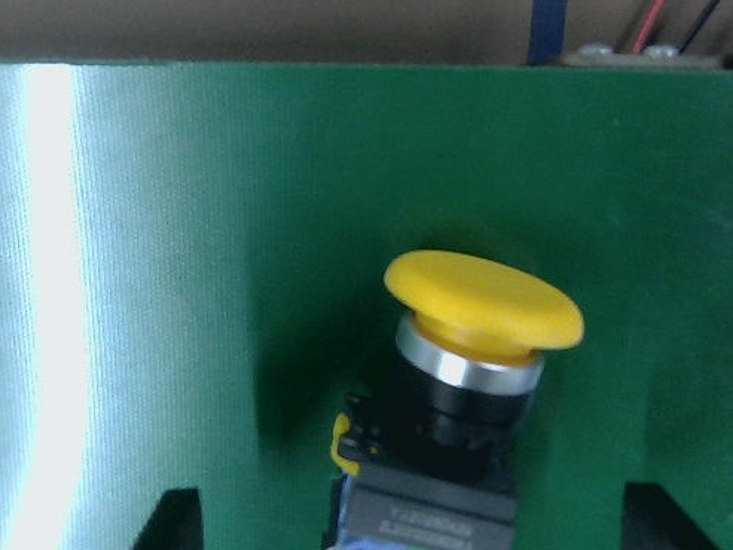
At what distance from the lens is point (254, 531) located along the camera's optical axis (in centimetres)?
17.0

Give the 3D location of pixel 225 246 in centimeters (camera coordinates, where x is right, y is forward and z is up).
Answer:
(-3.2, 15.5, 0.7)

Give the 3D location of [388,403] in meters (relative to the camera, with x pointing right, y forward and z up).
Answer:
(0.005, 0.152, -0.028)

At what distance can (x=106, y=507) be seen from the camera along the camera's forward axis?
169 millimetres

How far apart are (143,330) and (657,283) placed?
0.12m

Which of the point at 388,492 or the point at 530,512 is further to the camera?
the point at 530,512

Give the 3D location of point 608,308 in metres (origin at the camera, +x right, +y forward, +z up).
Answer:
(0.055, 0.159, -0.008)

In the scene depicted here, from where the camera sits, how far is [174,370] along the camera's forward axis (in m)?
0.16

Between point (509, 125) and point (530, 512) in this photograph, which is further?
point (530, 512)

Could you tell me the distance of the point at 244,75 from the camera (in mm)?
146

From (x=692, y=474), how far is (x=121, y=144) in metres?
0.15

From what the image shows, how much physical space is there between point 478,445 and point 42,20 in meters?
0.18

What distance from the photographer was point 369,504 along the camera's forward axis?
0.14m

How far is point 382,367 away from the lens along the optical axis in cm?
16.1

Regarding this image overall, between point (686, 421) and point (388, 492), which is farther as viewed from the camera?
point (686, 421)

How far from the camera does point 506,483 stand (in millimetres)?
139

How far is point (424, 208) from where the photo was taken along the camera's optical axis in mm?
153

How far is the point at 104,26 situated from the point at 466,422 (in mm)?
162

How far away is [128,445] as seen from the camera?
16.5cm

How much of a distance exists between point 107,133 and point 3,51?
93mm

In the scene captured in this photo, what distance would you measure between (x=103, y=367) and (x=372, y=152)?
0.262ft
